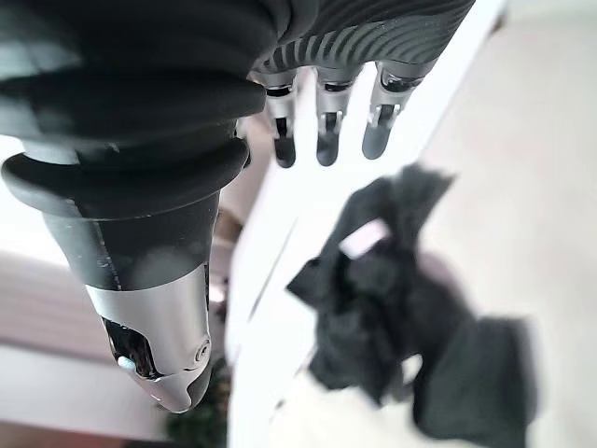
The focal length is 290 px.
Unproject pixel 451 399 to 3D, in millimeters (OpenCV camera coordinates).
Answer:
(167, 168, 302)

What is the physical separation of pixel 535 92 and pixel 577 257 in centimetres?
20.8

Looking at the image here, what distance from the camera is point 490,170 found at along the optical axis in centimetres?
36.3

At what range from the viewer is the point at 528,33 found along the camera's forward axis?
15.10 inches

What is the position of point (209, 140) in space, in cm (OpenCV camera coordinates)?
(-1.5, -1.9, 5.9)

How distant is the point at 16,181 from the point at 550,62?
19.57 inches

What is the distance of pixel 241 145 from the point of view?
0.226 feet

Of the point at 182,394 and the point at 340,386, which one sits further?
the point at 340,386

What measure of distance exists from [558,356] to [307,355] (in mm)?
400

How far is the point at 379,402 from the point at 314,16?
43.8 centimetres

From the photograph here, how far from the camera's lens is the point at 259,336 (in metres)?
0.839

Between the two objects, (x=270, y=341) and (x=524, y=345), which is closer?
(x=524, y=345)

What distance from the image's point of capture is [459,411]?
0.962ft

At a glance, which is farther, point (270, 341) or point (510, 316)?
point (270, 341)

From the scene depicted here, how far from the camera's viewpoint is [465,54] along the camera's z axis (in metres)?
0.472

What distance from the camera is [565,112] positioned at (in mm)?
309

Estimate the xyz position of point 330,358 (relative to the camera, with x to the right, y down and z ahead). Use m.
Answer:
(0.065, 0.185, 0.441)

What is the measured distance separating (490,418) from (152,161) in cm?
35.5

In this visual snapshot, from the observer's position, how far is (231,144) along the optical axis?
6.6 cm

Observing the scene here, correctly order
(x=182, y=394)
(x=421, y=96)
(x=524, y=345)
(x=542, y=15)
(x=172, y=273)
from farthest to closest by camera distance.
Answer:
(x=421, y=96), (x=542, y=15), (x=524, y=345), (x=182, y=394), (x=172, y=273)

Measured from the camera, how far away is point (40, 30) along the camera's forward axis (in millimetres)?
38

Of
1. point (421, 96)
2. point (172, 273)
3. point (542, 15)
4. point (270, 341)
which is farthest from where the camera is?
point (270, 341)

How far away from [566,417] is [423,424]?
0.127 meters
